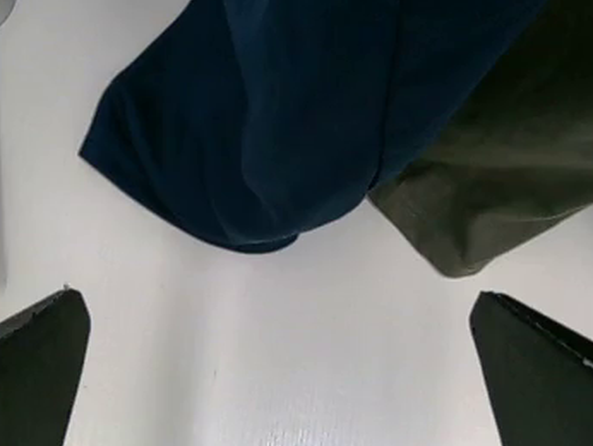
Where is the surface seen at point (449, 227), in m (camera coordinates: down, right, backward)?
(0.002, 0.087, -0.379)

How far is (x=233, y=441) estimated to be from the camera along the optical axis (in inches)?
13.61

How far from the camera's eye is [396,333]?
38.3 centimetres

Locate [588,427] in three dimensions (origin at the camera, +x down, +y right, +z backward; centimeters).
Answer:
(2.9, 4.2, -9.6)

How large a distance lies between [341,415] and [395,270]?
9.0 cm

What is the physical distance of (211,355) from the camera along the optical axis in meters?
0.357

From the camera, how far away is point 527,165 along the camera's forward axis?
0.999ft

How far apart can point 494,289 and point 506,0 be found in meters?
0.284

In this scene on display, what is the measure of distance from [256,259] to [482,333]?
0.239 meters

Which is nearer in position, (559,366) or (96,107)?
(559,366)

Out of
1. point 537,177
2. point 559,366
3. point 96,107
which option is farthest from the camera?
point 96,107

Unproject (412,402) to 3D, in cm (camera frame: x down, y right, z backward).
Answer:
(10.0, 6.4, -37.2)

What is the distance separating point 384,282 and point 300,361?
0.069 m

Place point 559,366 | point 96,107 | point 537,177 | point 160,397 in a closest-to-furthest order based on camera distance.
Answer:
point 559,366 < point 537,177 < point 160,397 < point 96,107

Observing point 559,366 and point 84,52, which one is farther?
point 84,52

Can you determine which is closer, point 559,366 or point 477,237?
point 559,366

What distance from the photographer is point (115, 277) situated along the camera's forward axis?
0.360m

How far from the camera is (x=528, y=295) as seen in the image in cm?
40.8

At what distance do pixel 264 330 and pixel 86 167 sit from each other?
0.136 metres

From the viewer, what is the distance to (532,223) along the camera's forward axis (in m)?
0.346

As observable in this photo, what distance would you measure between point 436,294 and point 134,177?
18.7 centimetres

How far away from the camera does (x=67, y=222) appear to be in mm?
363

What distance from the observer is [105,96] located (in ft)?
1.250
